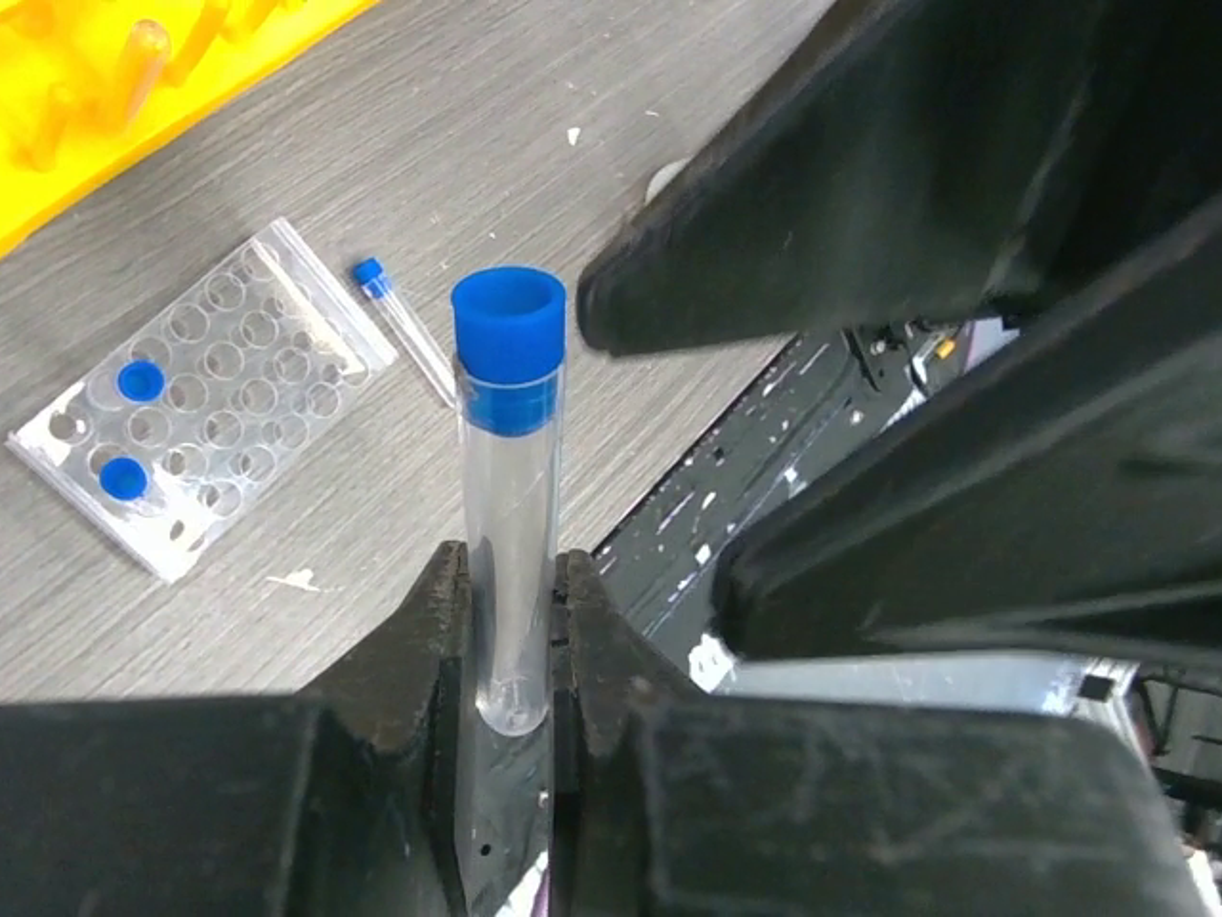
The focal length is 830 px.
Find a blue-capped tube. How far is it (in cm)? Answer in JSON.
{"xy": [506, 297], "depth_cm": 8.9}
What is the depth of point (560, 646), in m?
0.097
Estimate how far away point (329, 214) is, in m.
0.377
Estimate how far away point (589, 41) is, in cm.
46.3
